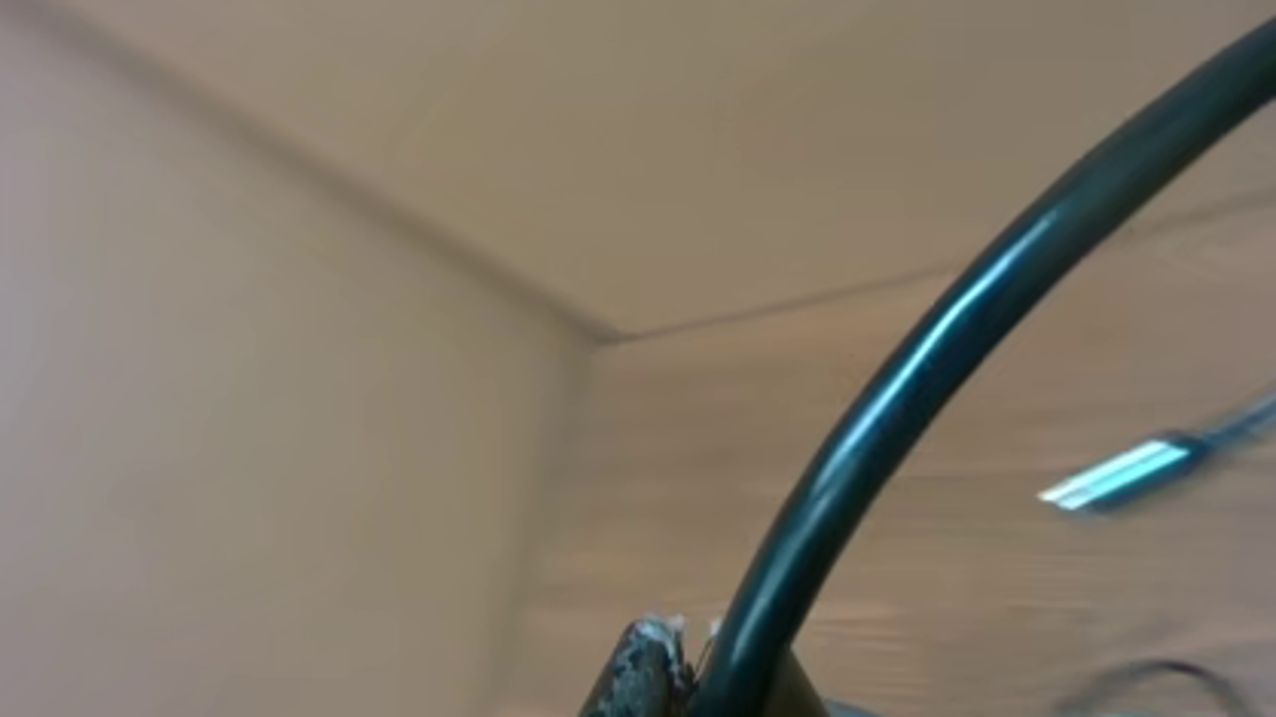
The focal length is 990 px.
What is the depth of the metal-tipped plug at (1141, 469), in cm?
59.5
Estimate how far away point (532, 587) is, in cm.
101.2
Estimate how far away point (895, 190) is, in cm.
69.7
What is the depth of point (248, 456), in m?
0.864
